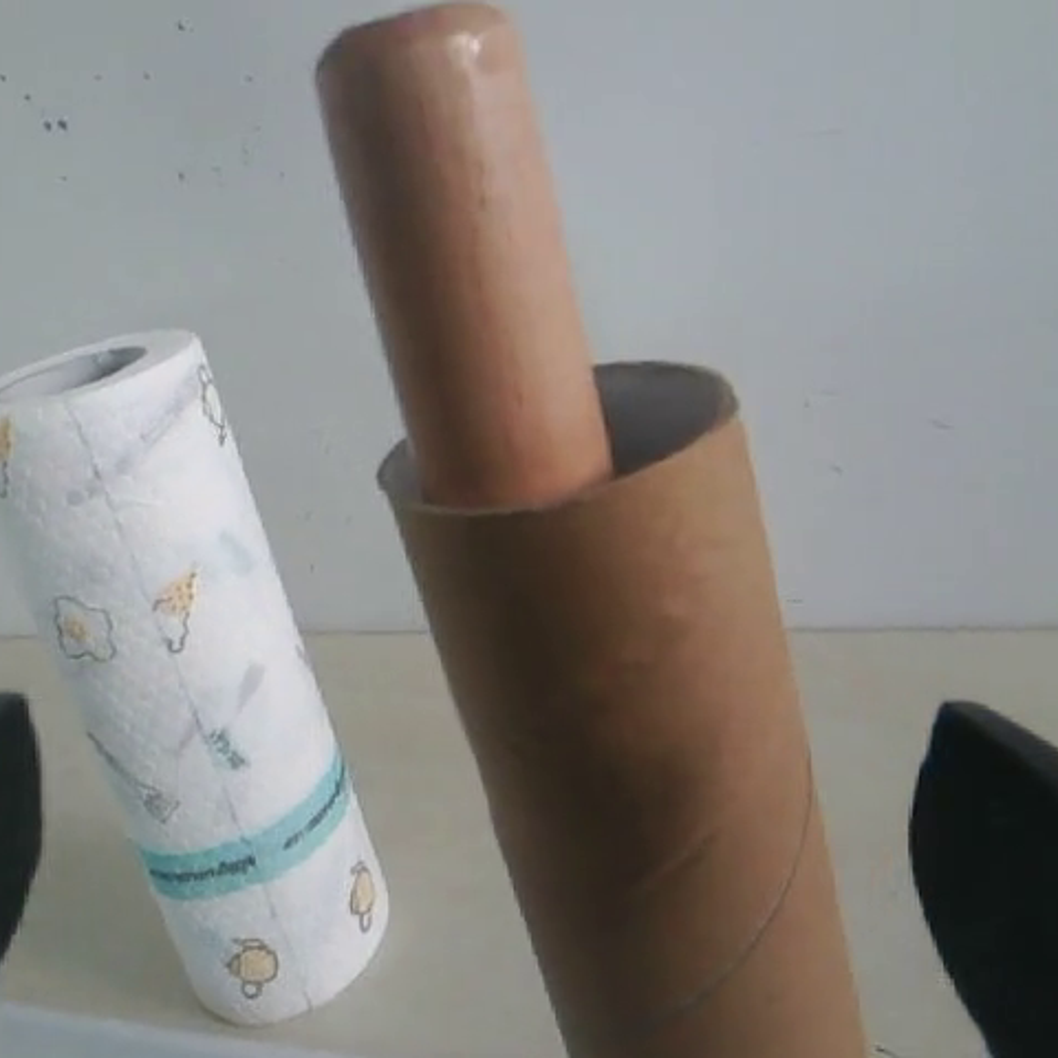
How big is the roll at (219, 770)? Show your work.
Actual size ≈ 25.7 cm
Opposite edges: (62, 353), (309, 1009)
Size in pixels = sqrt((309 - 62)^2 + (1009 - 353)^2) = 701 px
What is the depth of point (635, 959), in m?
0.150
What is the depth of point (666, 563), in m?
0.131
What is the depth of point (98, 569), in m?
0.344
